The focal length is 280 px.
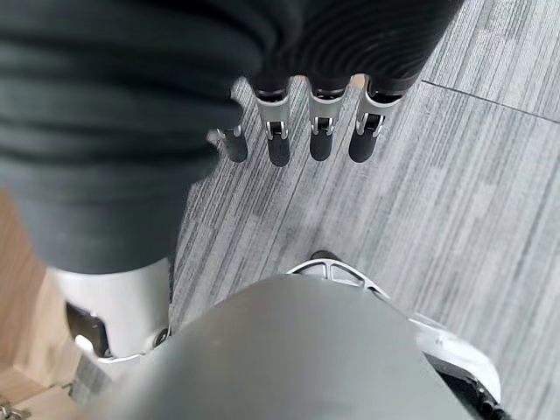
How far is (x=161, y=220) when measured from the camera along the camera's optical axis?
6.7 cm

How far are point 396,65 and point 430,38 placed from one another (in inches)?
0.43

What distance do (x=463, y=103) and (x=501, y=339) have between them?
1.638 ft

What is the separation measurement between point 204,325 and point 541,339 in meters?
0.750

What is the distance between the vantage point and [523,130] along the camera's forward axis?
58.4 centimetres

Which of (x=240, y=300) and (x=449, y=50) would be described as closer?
(x=240, y=300)

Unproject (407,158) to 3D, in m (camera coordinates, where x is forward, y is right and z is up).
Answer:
(0.606, 0.306, 0.139)

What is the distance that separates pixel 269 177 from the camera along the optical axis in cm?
64.1

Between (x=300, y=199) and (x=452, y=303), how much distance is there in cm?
38.0

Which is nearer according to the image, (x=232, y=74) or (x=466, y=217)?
(x=232, y=74)

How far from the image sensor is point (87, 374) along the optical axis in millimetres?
652

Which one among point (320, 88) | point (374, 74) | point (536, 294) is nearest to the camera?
point (374, 74)

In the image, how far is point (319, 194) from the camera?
62.3 cm

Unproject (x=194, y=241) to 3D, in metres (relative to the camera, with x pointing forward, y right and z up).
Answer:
(0.649, -0.170, -0.043)

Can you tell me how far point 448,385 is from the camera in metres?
0.140

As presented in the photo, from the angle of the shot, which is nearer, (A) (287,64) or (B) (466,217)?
(A) (287,64)

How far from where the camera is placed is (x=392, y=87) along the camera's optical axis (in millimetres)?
98

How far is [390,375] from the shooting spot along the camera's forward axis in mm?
78

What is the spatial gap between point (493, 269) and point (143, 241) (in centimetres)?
71.2

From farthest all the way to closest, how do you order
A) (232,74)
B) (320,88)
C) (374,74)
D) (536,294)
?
(536,294) > (320,88) > (374,74) > (232,74)

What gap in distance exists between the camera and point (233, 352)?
0.262ft

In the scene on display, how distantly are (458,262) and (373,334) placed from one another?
615mm

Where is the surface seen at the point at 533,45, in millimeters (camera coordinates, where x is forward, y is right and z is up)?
(591, 581, 386)
